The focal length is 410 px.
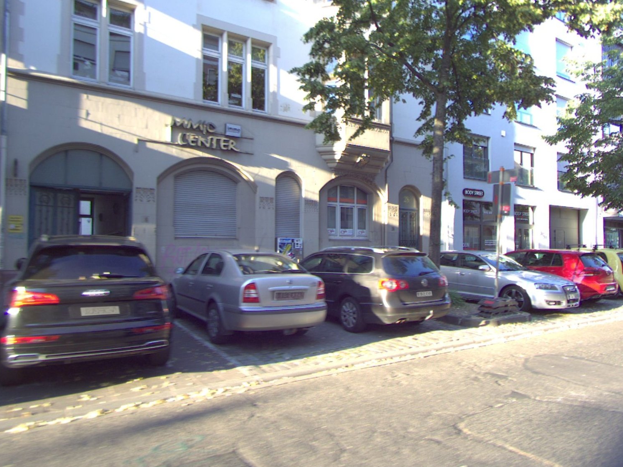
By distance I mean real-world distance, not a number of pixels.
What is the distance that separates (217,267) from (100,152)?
5898 millimetres

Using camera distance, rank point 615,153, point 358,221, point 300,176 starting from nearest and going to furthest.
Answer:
1. point 300,176
2. point 358,221
3. point 615,153

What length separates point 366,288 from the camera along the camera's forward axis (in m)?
6.92

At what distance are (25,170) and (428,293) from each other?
955 centimetres

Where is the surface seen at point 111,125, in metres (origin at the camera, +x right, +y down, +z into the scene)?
(-5.30, -2.74, 10.54)

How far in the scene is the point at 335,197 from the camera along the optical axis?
15.1 m

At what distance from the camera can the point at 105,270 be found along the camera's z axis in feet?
14.0

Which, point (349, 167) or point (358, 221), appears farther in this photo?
point (358, 221)

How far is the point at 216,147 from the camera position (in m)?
12.1

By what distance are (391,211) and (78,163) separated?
35.4 feet

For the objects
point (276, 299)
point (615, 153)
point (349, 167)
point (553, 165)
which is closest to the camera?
point (276, 299)

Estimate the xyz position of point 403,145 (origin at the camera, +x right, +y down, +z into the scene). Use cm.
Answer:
(363, -335, 1642)

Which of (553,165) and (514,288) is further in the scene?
(553,165)

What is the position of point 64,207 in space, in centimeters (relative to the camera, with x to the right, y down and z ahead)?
(-648, -66, 1039)

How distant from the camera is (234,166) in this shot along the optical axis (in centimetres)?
1254

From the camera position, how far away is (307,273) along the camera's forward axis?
6395mm

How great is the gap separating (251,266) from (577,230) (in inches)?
960

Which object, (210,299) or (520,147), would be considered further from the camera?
(520,147)

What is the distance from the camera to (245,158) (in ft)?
41.5

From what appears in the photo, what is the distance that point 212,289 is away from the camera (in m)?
6.38

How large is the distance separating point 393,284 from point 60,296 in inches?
188

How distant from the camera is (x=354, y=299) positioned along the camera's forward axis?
742cm

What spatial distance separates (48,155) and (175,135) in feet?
10.6
